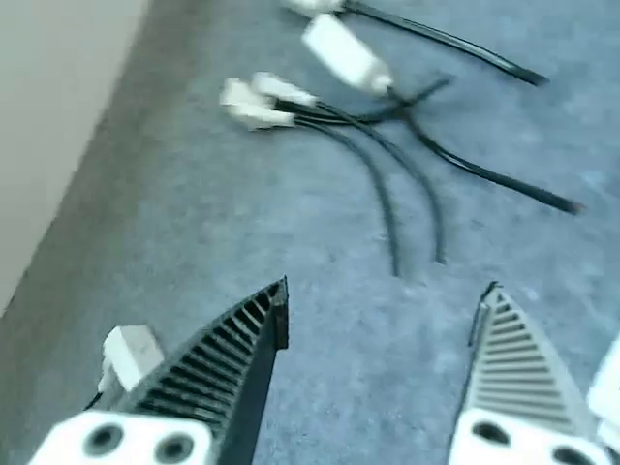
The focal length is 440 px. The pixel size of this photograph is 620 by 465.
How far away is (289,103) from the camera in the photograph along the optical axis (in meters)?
0.279

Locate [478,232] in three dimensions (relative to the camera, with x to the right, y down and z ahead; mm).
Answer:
(80, 0, 209)

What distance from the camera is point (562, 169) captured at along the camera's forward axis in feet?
0.629

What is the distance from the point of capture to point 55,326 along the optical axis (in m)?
0.416

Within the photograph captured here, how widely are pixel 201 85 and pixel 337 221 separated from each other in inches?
6.58

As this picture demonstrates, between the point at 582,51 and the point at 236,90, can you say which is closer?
the point at 582,51

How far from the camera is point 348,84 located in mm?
261

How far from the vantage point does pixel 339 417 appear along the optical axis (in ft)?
0.778

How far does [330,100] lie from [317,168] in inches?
1.66

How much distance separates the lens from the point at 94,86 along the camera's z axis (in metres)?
0.410

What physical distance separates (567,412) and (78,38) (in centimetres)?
44.1

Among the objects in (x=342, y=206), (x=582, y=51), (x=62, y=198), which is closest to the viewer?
(x=582, y=51)

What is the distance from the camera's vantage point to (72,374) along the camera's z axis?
1.279 ft

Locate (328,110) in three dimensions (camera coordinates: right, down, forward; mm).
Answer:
(12, -74, 264)

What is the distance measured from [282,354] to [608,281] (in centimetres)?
17.1

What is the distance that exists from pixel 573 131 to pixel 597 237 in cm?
4.7

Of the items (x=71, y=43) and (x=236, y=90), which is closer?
(x=236, y=90)

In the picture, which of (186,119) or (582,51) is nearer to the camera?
(582,51)

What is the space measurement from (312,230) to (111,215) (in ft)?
0.705

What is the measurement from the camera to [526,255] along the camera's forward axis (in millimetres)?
196

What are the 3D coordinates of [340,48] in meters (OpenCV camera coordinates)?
(0.017, -0.099, 0.235)

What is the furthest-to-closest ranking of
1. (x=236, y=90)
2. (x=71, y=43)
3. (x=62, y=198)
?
(x=62, y=198) → (x=71, y=43) → (x=236, y=90)

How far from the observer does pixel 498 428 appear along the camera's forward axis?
74 millimetres
